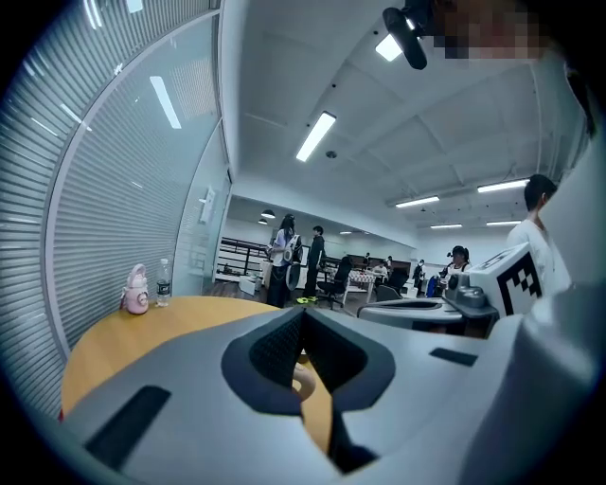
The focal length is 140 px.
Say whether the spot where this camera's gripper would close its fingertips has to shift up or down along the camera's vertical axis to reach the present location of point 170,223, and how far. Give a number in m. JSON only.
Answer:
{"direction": "up", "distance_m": 0.190}

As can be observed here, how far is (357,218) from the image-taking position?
4519 mm

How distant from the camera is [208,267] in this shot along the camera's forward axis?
2442 mm

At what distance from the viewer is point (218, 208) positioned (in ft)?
7.710

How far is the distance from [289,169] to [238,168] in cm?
136.3

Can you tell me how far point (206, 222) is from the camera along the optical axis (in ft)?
6.077

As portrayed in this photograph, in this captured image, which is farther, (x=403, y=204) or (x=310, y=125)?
(x=403, y=204)

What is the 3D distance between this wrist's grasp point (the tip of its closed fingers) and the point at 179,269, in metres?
1.668

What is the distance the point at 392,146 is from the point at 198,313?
4.060m

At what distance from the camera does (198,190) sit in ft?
4.197

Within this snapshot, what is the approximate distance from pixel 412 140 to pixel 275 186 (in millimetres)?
3387

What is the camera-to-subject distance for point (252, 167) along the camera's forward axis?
10.792ft

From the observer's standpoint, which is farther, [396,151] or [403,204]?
[403,204]

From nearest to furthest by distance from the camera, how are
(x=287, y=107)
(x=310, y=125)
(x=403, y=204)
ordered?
(x=287, y=107) < (x=310, y=125) < (x=403, y=204)

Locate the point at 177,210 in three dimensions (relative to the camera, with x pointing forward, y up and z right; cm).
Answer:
(95.8, 24.7, -105.4)

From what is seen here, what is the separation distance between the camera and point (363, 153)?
3065 millimetres

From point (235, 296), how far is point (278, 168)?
128.42 inches

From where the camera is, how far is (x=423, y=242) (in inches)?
184.46

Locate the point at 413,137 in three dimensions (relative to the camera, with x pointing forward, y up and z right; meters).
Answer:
(2.134, 2.123, 2.281)

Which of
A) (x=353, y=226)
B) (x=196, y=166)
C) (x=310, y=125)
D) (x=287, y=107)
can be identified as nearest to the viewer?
(x=196, y=166)

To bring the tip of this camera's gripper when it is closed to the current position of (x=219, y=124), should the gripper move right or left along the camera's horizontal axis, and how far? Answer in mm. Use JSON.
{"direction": "left", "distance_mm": 921}

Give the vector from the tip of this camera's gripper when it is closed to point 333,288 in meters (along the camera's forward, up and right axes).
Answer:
(2.810, -0.980, 0.645)

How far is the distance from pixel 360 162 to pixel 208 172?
3464 millimetres

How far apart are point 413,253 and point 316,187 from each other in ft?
15.204

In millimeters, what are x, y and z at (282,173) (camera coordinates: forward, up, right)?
(3597, 1778, -548)

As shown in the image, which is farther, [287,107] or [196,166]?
[287,107]

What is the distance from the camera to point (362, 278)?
3.395m
